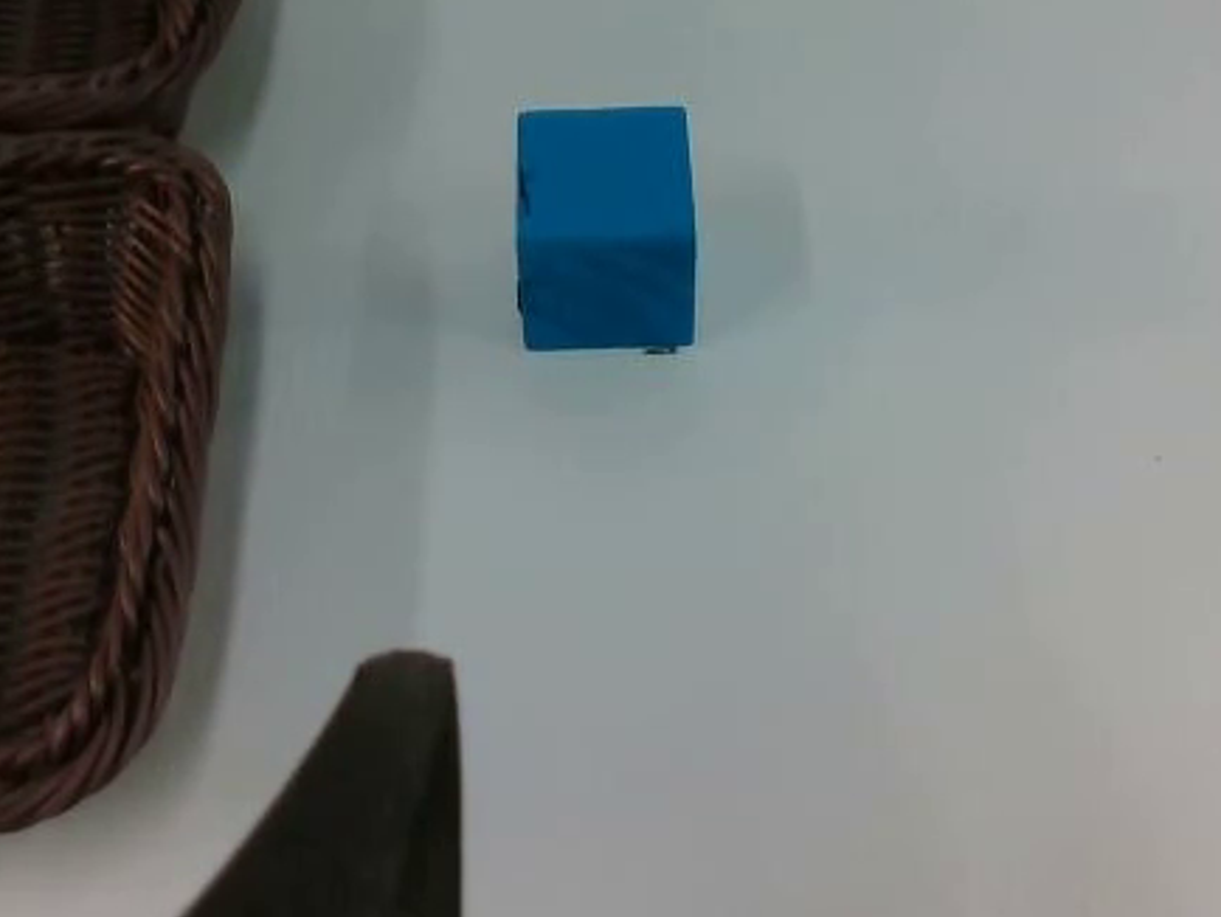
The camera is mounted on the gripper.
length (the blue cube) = 6.8 cm
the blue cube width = 4.8 cm
